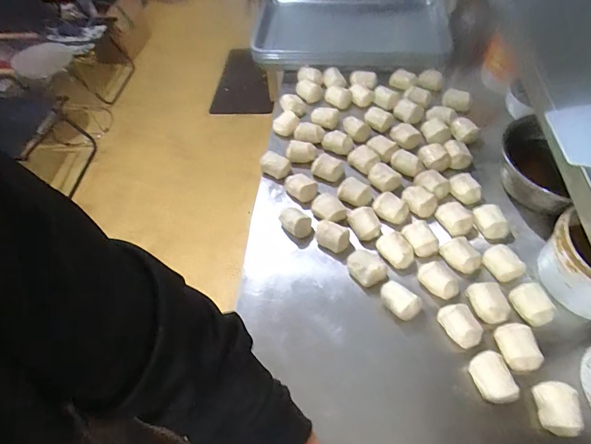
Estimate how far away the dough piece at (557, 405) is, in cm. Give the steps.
Edge pixels: (559, 381), (559, 436)
True size: about 8.3 cm
Size in the image = 436 - 381 = 55 px
Focal length: about 370 px
Distance = focal length * true size / size in the image = 370 * 8.3 / 55 = 55.8 cm
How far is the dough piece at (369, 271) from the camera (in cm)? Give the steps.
Edge pixels: (351, 253), (381, 282)
True size: about 7.9 cm
Size in the image = sqrt((381 - 351)^2 + (282 - 253)^2) = 42 px
Distance = focal length * true size / size in the image = 370 * 7.9 / 42 = 69.6 cm
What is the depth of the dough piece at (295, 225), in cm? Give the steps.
Edge pixels: (281, 211), (310, 234)
True size: about 7.7 cm
Size in the image = sqrt((310 - 281)^2 + (234 - 211)^2) = 37 px
Distance = focal length * true size / size in the image = 370 * 7.7 / 37 = 77.0 cm
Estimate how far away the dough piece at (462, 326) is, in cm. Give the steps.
Edge pixels: (446, 305), (475, 346)
True size: about 8.6 cm
Size in the image = sqrt((475 - 446)^2 + (346 - 305)^2) = 50 px
Distance = focal length * true size / size in the image = 370 * 8.6 / 50 = 63.6 cm
